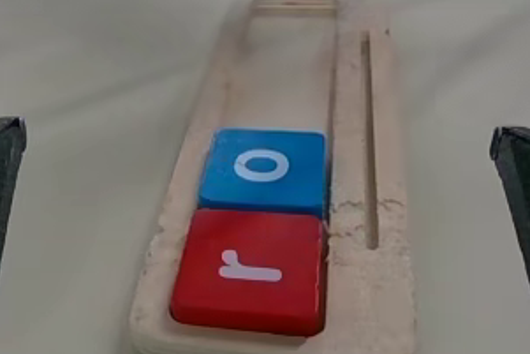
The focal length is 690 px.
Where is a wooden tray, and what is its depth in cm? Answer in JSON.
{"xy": [309, 64], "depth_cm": 22.8}
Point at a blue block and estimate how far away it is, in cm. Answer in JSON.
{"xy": [257, 169], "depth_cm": 17.3}
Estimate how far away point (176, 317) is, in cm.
14.2
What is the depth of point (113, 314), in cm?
15.5
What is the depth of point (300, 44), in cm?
24.0
